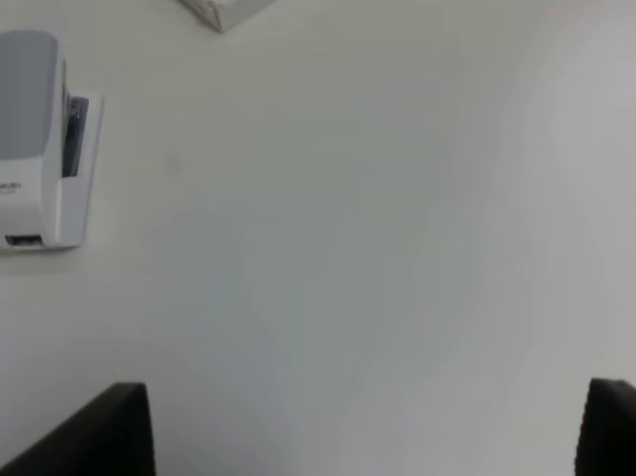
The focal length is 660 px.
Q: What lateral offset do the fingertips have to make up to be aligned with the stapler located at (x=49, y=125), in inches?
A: Best guess: 7.1 inches to the left.
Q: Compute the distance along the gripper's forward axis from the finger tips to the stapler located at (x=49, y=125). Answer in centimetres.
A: 29.9 centimetres.
